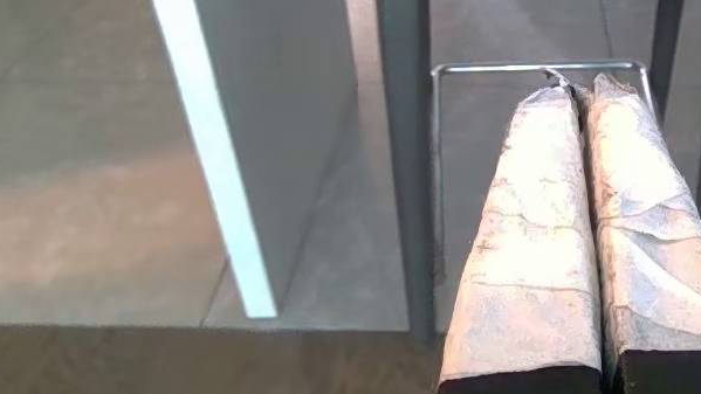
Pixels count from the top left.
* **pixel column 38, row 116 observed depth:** 1535 mm
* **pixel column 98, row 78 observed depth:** 1622 mm
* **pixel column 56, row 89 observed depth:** 1605 mm
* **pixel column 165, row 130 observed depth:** 1453 mm
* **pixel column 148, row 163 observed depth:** 1382 mm
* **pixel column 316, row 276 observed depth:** 1114 mm
